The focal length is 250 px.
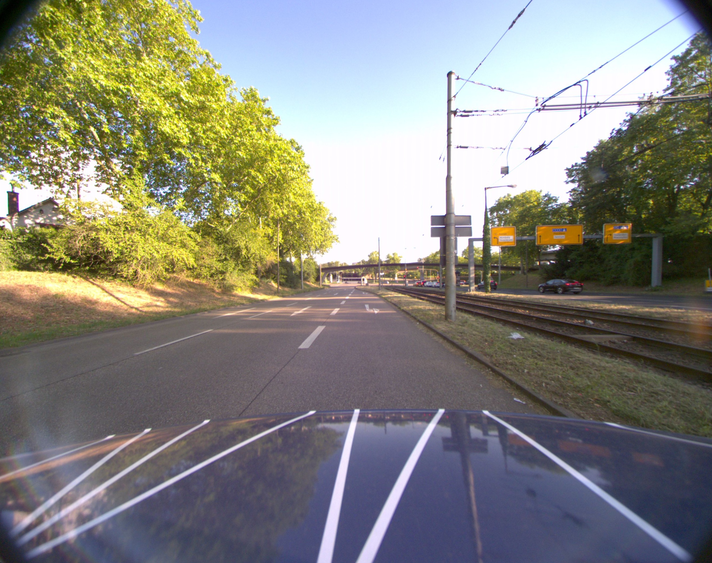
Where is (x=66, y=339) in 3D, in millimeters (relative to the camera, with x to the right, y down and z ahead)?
(-9183, 1732, 7884)

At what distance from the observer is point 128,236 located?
13901 millimetres

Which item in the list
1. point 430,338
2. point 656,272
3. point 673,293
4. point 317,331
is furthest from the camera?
point 656,272

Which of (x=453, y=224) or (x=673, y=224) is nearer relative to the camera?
(x=453, y=224)

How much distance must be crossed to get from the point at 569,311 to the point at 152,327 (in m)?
18.9

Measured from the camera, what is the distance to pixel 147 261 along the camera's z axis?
15.2m

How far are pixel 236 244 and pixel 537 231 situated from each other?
103 feet

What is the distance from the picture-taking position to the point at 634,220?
96.0 feet

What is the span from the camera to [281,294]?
31.7m

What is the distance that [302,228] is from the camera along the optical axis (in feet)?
147

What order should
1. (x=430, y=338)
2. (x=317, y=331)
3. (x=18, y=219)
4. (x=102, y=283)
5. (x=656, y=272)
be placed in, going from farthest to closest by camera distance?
1. (x=656, y=272)
2. (x=18, y=219)
3. (x=102, y=283)
4. (x=317, y=331)
5. (x=430, y=338)

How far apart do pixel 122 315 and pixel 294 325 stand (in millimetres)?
8881

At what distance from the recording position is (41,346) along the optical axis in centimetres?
720

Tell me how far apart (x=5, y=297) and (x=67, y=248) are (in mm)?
5010

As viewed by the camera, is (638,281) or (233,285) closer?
(233,285)

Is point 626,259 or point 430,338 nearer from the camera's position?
point 430,338

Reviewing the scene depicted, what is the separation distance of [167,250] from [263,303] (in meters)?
8.34

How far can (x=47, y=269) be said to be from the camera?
1627cm

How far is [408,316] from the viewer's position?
35.5 ft

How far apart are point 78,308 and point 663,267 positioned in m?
47.8

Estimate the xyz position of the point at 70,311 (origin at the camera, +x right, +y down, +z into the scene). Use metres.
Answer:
(-12.40, 1.16, 10.79)

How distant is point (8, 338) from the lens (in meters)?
7.62

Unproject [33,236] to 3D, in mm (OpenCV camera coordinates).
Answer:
(-20035, -2927, 15448)
